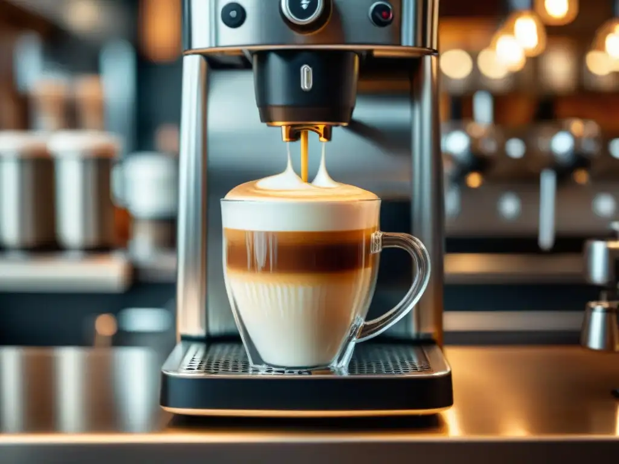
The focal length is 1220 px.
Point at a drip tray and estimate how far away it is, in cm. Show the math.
Pixel: (307, 388)
Edges: (163, 383), (450, 383)
Apparent span = 450 - 163 = 287 px
Actual span: about 14.9 cm
Depth = focal length * actual span / apparent span = 1220 * 14.9 / 287 = 63.3 cm
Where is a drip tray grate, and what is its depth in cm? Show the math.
Pixel: (357, 365)
Edges: (184, 359), (430, 363)
Apparent span = sqrt((430 - 184)^2 + (363 - 359)^2) = 246 px
Actual span: about 13.7 cm
Depth = focal length * actual span / apparent span = 1220 * 13.7 / 246 = 67.9 cm
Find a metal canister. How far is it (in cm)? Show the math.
Pixel: (84, 188)
Edges: (82, 130), (86, 249)
Apparent span = sqrt((86 - 82)^2 + (249 - 130)^2) = 119 px
Actual span: about 14.5 cm
Depth = focal length * actual span / apparent span = 1220 * 14.5 / 119 = 148.7 cm
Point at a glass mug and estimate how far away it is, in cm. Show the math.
Pixel: (310, 278)
Edges: (226, 282), (429, 273)
Apparent span = sqrt((429 - 226)^2 + (282 - 273)^2) = 203 px
Actual span: about 10.7 cm
Depth = focal length * actual span / apparent span = 1220 * 10.7 / 203 = 64.3 cm
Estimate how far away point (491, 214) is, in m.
1.73
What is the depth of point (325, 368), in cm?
65.3
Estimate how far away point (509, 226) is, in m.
1.73
